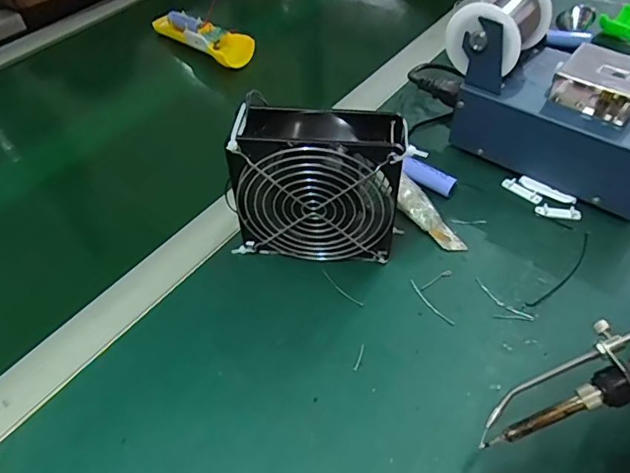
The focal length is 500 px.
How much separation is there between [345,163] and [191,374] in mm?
182

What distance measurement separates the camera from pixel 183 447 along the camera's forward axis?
325mm

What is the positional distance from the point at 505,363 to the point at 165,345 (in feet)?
0.802

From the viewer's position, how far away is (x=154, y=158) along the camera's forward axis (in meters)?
1.553

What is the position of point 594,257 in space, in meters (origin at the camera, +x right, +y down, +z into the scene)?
(0.229, 0.017, 0.408)

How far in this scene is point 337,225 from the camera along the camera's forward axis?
379 mm

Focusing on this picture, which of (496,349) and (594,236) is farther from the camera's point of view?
(594,236)

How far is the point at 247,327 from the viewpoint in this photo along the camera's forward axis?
375 millimetres

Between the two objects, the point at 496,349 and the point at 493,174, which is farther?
the point at 493,174

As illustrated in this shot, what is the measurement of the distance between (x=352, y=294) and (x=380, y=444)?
0.114m

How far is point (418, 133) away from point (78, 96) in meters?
1.197

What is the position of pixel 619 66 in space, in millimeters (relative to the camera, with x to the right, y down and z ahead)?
(252, -140, 412)

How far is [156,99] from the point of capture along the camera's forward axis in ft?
4.596

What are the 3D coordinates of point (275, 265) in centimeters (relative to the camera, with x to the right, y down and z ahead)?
(-3.3, 2.4, 41.2)

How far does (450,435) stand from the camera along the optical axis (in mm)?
321

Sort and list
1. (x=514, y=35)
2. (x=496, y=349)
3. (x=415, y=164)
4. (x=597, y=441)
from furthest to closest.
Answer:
(x=415, y=164) → (x=514, y=35) → (x=496, y=349) → (x=597, y=441)

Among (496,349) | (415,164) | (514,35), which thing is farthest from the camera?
(415,164)

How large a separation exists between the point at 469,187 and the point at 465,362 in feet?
0.561

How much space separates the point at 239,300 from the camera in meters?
0.391

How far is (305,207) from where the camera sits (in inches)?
14.48

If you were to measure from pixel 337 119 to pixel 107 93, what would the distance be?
1239 millimetres

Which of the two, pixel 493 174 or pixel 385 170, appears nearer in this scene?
pixel 385 170

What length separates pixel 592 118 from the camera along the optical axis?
16.19 inches
